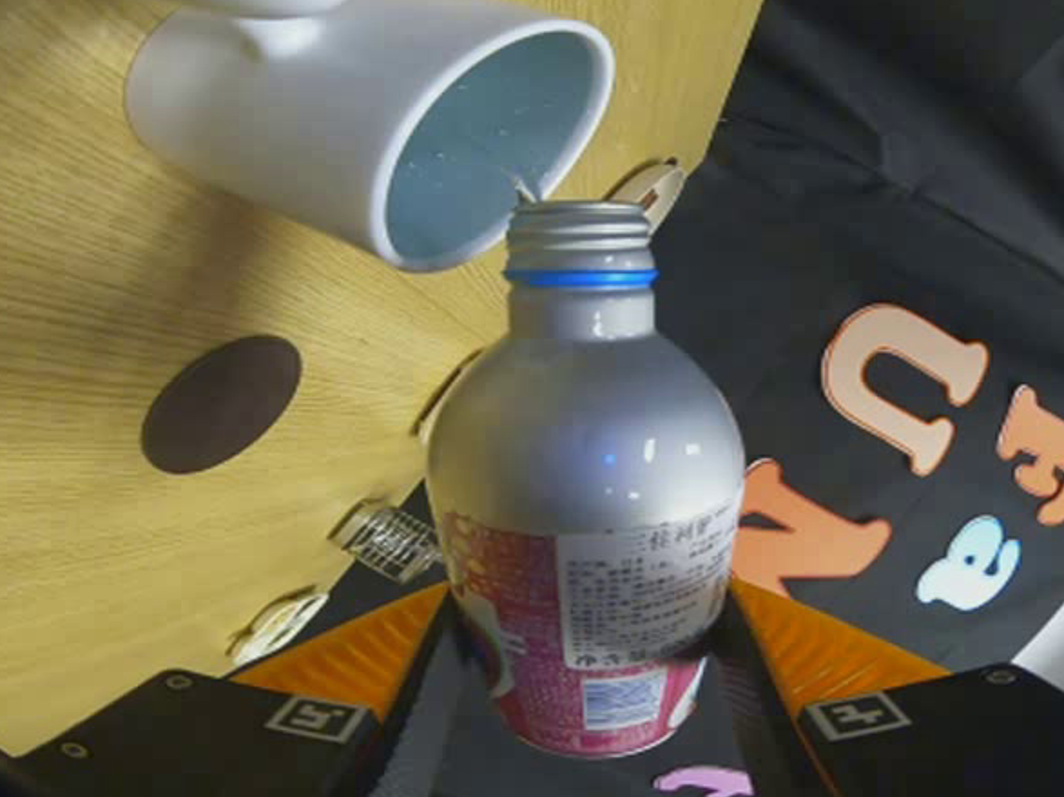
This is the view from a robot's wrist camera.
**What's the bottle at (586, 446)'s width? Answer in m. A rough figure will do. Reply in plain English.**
Measured across, the bottle at (586, 446) comes to 0.06 metres.

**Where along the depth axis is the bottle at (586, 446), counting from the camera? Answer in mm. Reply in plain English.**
In camera coordinates, the bottle at (586, 446) has a depth of 97 millimetres.

